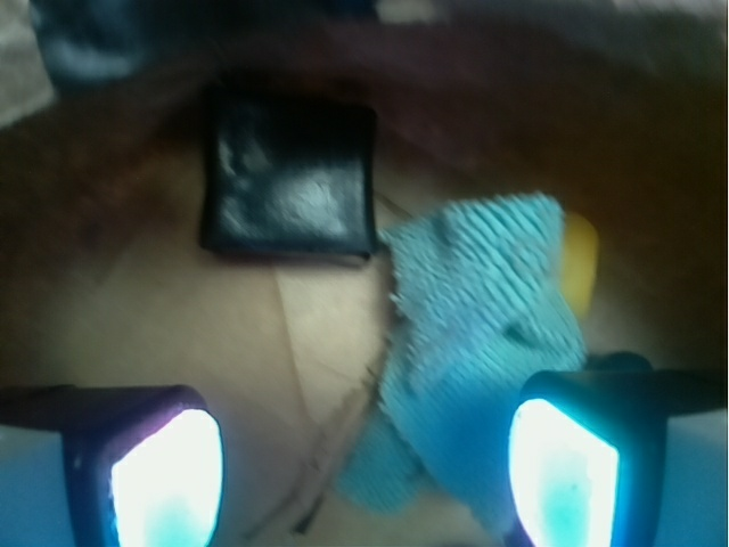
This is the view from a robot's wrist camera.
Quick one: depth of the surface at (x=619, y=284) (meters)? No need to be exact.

0.13

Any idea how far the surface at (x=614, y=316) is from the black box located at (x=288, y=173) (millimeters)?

122

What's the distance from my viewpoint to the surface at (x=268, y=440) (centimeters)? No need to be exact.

12

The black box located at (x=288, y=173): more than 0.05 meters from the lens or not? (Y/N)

Y

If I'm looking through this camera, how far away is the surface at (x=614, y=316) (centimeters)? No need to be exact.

13

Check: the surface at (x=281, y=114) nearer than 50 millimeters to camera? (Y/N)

N

